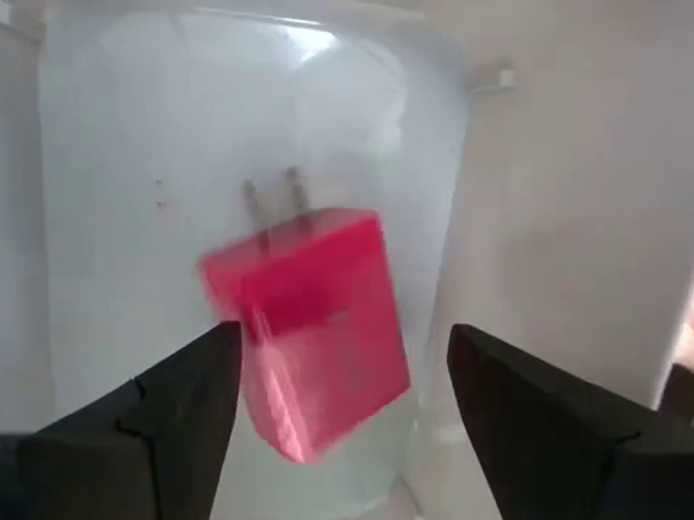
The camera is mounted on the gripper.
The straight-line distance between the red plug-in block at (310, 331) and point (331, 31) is 8.4 cm.
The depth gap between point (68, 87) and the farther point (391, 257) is 3.6 cm.
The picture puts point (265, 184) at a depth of 14.1 cm.
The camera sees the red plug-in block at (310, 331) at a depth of 11.7 cm.
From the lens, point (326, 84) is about 13.7 cm away.
